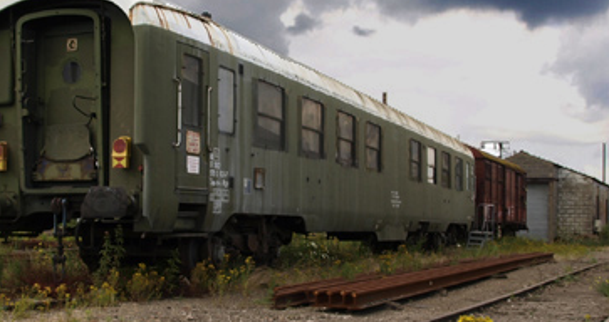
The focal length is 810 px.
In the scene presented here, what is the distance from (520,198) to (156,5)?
23.8m

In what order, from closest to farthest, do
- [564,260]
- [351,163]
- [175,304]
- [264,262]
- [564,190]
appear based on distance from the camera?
[175,304]
[264,262]
[351,163]
[564,260]
[564,190]

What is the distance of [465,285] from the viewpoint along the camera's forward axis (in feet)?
40.9

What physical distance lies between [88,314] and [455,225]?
15.4 meters

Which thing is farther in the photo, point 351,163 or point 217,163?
point 351,163

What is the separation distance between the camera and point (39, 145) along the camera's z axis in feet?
30.9

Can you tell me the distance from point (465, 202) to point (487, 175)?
3222 millimetres

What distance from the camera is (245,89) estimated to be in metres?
10.3

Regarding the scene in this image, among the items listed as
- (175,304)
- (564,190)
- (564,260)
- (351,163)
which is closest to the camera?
(175,304)

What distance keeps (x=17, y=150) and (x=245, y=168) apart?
2.67 meters

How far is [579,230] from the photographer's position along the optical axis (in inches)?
1512

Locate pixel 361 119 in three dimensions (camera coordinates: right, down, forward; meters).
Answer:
(1.00, -0.72, 14.09)

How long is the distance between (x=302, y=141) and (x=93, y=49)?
3.59 metres

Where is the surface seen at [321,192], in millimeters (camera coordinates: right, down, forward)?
(259, 473, 12335)

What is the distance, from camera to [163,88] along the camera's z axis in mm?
8698

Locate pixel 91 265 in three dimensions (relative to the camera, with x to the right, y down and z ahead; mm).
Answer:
(-2567, 1265, 9909)

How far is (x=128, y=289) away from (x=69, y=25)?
3108mm

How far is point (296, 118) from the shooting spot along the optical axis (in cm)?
1157

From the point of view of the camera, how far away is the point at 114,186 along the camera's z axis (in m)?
8.56

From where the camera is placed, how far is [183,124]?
9.05 meters

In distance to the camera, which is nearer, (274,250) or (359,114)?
(274,250)

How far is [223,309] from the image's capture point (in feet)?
27.2

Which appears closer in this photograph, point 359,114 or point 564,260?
point 359,114
